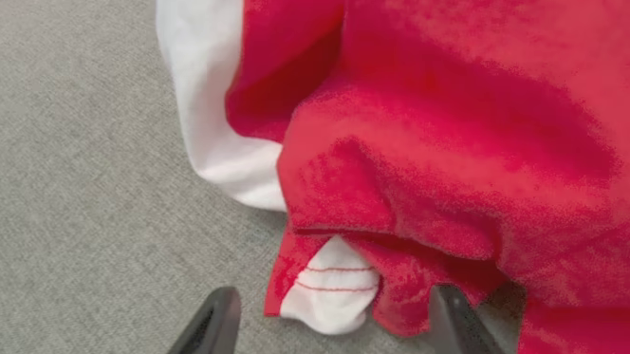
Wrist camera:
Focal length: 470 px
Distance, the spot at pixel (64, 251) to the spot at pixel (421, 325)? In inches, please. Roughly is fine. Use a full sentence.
Measured in 3D, the distance from the spot at pixel (64, 251) to the spot at pixel (421, 325) is 5 in.
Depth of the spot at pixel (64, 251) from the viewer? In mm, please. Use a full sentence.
Measured from the camera, the spot at pixel (64, 251) is 171 mm away.
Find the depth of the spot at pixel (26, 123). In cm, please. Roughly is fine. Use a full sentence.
In camera coordinates, the spot at pixel (26, 123) has a depth of 23 cm.
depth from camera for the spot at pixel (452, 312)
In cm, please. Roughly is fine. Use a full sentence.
The spot at pixel (452, 312) lies at roughly 9 cm from the camera.
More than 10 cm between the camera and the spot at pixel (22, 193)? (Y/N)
Y
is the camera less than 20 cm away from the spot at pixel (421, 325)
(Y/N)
Y
